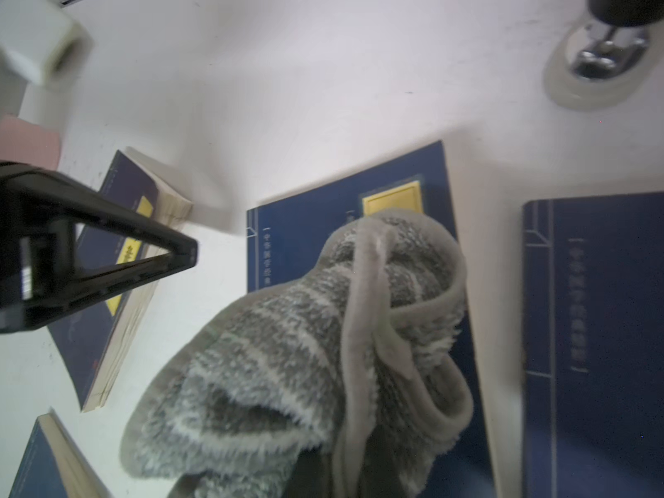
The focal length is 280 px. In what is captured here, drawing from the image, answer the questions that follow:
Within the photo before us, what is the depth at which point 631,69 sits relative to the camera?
0.387 ft

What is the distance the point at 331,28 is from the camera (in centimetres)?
19.3

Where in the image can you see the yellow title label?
(392,202)

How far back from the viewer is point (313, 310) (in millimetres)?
82

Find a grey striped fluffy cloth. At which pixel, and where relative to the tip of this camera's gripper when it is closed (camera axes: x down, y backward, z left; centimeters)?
(298,345), offset (-2.6, 1.8, 1.1)

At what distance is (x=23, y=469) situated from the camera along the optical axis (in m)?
0.276

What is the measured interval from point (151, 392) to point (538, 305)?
5.62 inches

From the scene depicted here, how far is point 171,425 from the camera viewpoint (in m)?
0.078

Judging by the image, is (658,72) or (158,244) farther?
(158,244)

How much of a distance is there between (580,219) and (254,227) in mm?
176

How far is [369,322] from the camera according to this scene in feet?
0.260

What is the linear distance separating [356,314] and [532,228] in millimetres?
91

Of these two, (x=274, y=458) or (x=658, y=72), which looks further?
(x=658, y=72)

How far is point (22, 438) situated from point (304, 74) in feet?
1.437

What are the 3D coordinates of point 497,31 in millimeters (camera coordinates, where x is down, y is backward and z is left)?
(-107, -145, -87)

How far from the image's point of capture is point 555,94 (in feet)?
0.425

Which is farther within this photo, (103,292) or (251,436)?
(103,292)

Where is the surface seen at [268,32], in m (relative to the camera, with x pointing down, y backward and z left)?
(-0.160, -0.220, 0.050)

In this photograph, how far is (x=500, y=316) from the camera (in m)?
0.127

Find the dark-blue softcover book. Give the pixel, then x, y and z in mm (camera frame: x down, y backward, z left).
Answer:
(306, 224), at (-14, -176, 16)
